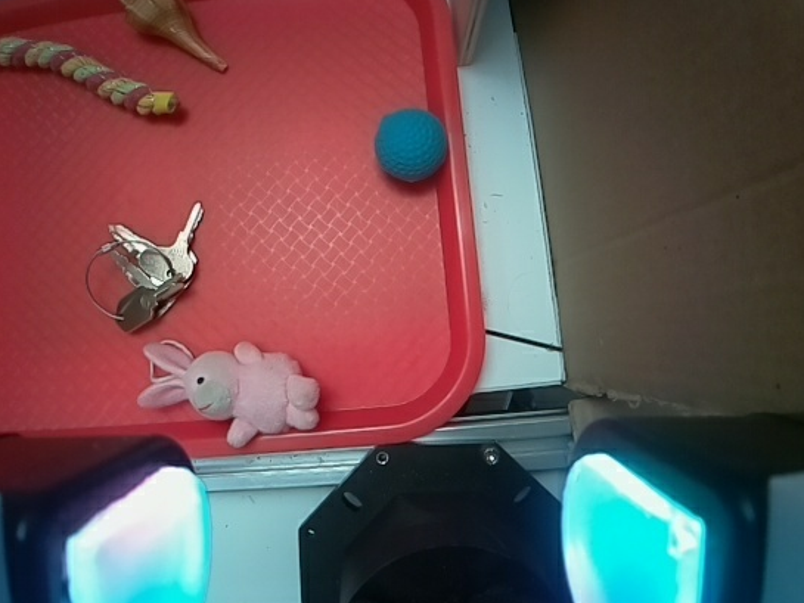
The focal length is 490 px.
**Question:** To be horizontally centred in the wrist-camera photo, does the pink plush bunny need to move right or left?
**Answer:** right

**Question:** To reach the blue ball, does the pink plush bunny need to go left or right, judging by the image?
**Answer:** right

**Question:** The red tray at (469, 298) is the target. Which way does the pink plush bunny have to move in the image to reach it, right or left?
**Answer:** right

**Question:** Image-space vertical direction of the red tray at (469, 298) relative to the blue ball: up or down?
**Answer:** down

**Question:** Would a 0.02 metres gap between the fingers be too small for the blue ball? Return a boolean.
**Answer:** true

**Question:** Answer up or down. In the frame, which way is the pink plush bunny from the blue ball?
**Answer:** down

